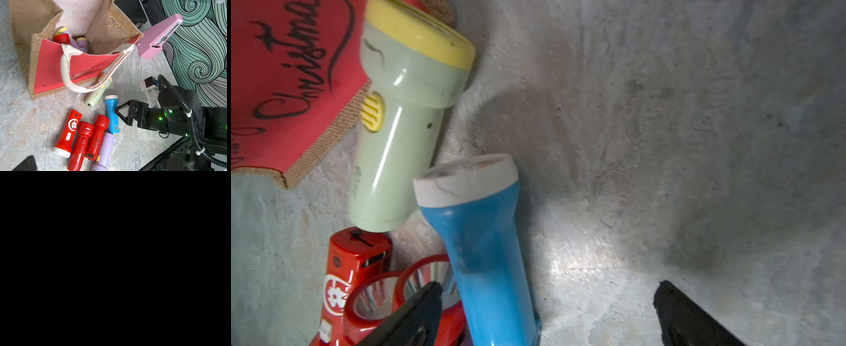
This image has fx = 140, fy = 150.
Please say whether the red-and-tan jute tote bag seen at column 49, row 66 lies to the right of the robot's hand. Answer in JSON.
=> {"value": false}
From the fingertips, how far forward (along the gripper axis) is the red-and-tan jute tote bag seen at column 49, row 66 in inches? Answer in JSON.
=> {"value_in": 7.8}
